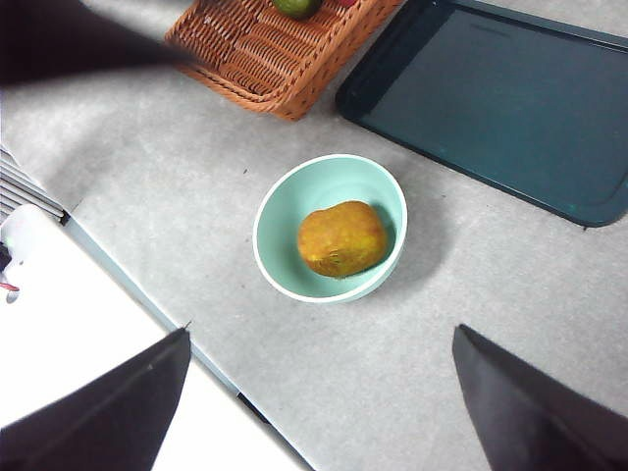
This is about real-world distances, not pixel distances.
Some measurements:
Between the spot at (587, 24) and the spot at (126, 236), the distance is 48 cm.
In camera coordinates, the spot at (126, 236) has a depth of 46 cm.
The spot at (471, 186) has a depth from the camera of 36 cm.
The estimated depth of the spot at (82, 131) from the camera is 56 cm.
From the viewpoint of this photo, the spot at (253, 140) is 46 cm away.
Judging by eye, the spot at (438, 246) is 35 cm from the camera.
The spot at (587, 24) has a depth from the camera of 38 cm.
